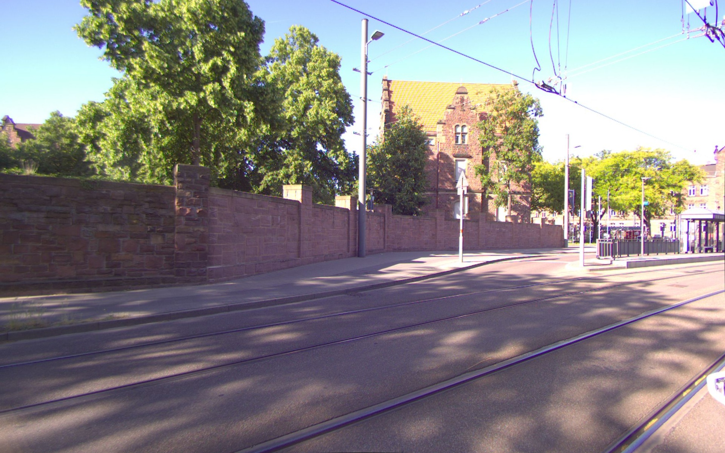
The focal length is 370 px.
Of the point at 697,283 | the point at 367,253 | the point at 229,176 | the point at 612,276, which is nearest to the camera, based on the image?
the point at 697,283

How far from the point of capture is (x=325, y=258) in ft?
47.5

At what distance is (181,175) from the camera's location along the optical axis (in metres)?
8.78

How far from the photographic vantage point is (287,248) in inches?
488

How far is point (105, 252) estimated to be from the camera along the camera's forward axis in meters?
8.07

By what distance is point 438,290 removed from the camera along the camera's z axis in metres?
9.24

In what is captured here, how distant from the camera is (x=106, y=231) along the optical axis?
807cm

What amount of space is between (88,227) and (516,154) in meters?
38.7

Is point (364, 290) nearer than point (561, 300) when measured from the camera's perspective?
No

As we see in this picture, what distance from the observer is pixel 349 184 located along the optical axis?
3471 cm

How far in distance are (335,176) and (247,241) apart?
28.2 metres

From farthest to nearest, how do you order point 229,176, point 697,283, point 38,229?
1. point 229,176
2. point 697,283
3. point 38,229

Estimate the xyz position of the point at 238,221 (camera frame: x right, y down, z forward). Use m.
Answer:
(-3.47, -0.20, 10.15)

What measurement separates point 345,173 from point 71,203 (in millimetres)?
28088

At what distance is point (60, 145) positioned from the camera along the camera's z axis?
60.4 m

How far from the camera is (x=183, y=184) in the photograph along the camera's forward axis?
8.78 m

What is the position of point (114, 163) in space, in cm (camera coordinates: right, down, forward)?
(-992, -249, 1469)

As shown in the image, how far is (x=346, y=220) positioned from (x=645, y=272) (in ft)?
39.2

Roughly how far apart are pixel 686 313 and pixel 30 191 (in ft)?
42.1

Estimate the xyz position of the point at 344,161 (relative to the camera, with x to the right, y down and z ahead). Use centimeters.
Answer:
(-184, -561, 3224)

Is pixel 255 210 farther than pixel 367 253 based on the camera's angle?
No

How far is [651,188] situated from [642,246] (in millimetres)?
29323

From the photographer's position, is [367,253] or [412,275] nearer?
[412,275]
